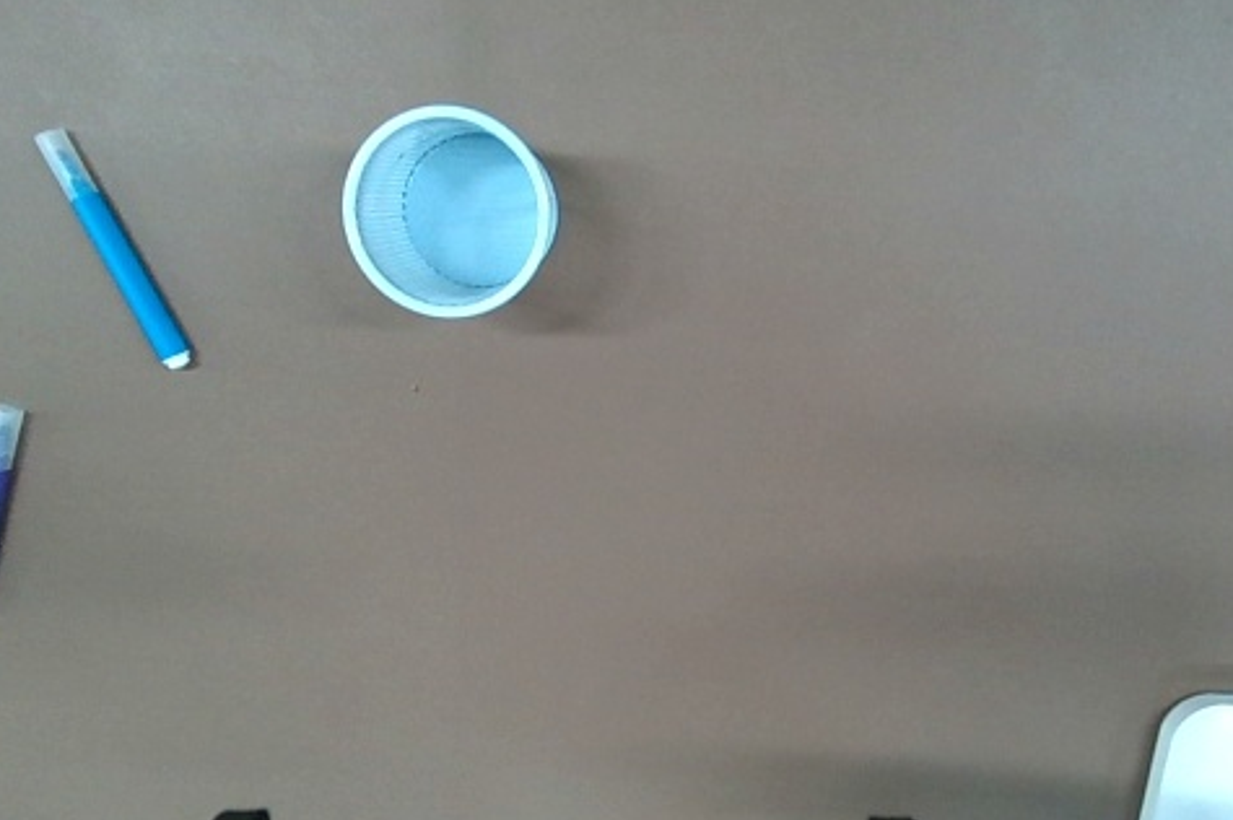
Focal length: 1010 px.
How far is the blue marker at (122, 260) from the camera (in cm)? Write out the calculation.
True size ~ 13.8 cm
Opposite edges: (46, 129), (184, 368)
Size in pixels = sqrt((184 - 46)**2 + (368 - 129)**2) = 276 px
Depth = focal length * true size / size in pixels = 1010 * 13.8 / 276 = 50.5 cm
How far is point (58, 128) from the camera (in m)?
0.520
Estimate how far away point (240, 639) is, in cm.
59.5
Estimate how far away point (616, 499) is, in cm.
57.0
